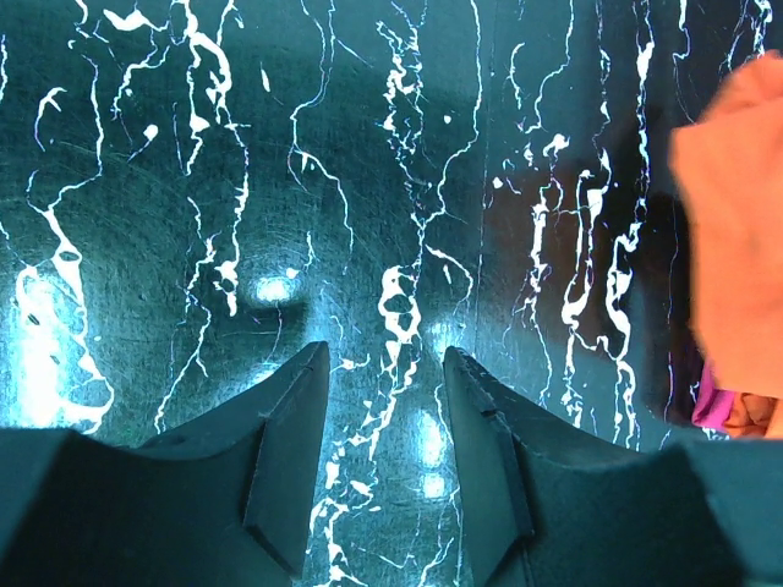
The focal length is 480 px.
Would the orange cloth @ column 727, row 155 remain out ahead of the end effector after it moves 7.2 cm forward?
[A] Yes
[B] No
A
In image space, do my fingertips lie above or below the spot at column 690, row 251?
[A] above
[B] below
B
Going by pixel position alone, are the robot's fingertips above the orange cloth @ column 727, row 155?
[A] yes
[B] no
B
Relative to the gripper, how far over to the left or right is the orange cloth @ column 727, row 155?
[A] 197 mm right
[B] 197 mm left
A
